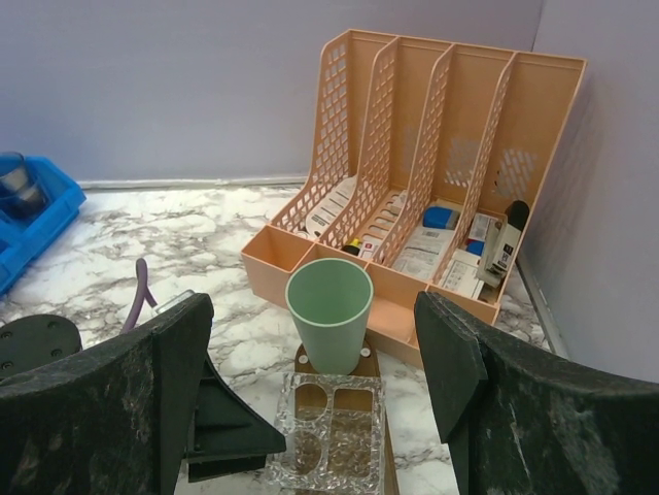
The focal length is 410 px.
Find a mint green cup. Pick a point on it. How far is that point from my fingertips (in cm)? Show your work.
Where the fingertips would meet: at (312, 299), depth ~ 14.9 cm
Mint green cup: at (331, 291), depth ~ 45.6 cm
Ahead = object depth - fingertip depth = 45.6 - 14.9 = 30.7 cm
Right of the fingertips ~ 0.6 cm
Down from the fingertips ~ 2.9 cm
Straight-line distance = sqrt(ahead**2 + right**2 + down**2) = sqrt(30.7**2 + 0.6**2 + 2.9**2) = 30.8 cm
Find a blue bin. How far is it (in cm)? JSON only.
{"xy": [28, 237], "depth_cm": 64.1}
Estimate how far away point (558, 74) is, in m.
0.49
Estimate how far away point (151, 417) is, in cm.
9.6
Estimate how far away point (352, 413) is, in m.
0.44
